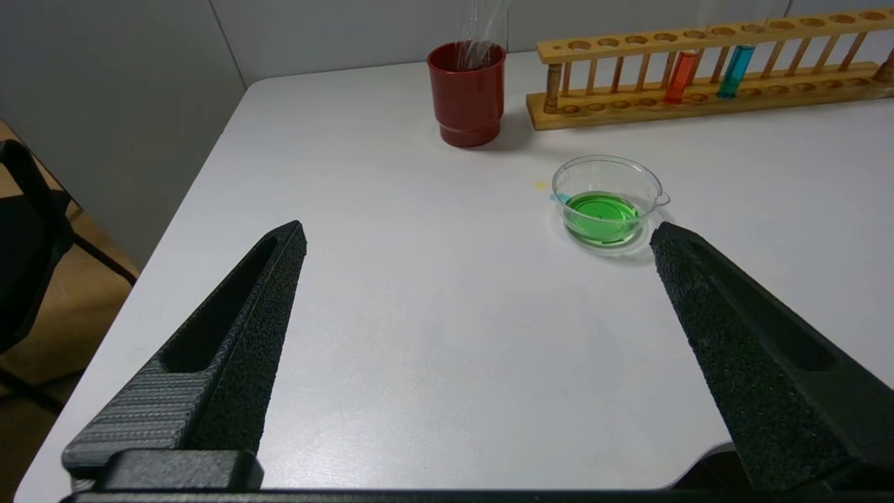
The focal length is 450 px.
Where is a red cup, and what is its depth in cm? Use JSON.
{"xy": [466, 91], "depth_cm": 45.2}
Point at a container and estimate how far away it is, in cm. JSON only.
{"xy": [610, 194], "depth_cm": 41.8}
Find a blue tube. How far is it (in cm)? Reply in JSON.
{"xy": [743, 51], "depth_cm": 46.1}
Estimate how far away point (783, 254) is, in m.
0.354
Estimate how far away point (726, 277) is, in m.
0.097
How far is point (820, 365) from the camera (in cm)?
7.5
